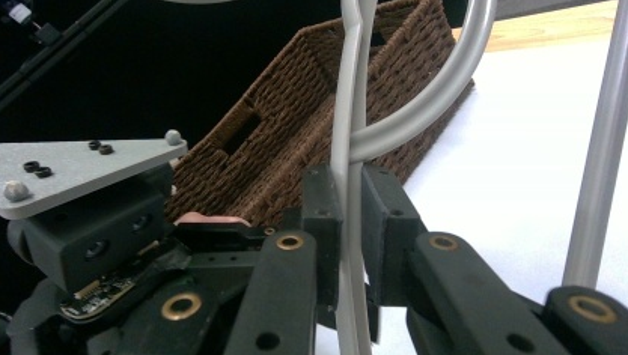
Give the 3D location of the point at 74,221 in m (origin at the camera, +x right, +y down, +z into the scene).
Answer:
(-0.081, 0.015, 0.110)

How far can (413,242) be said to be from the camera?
73 millimetres

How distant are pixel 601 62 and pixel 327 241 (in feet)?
1.181

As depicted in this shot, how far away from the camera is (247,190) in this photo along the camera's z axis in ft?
1.667

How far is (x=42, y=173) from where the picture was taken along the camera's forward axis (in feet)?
0.341

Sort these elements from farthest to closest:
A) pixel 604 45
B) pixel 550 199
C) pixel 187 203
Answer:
1. pixel 187 203
2. pixel 604 45
3. pixel 550 199

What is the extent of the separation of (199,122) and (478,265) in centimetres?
86.8

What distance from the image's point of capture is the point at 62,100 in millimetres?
709

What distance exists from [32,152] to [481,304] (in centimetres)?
15.1

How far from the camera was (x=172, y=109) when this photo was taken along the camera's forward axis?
0.812 meters

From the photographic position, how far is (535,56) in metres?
0.349

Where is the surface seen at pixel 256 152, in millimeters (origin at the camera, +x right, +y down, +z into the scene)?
(-88, -38, 507)

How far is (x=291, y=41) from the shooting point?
19.64 inches

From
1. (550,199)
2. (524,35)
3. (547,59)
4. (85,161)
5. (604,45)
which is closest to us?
(85,161)

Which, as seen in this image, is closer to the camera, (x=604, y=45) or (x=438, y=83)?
(x=438, y=83)

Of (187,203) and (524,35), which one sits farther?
(187,203)

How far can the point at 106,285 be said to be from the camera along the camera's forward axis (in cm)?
12.5

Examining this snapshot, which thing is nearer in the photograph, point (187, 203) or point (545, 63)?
point (545, 63)

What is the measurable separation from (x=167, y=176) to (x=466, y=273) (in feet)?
0.402

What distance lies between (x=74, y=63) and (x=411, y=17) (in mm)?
743

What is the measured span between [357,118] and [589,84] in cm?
30.9

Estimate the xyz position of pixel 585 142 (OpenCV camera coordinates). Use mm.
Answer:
(216, -28, 258)

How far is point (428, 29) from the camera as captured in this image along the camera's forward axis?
0.318 m
